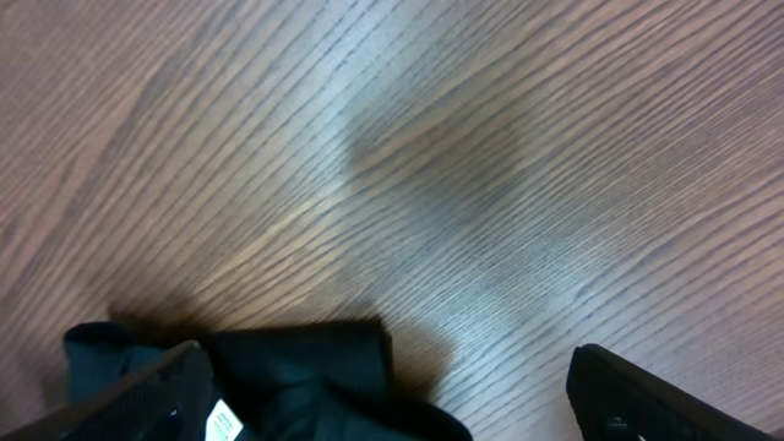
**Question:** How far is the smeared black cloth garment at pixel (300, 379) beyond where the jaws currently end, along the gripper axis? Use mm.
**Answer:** ~148 millimeters

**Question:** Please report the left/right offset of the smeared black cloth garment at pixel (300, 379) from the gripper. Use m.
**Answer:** left 0.066 meters

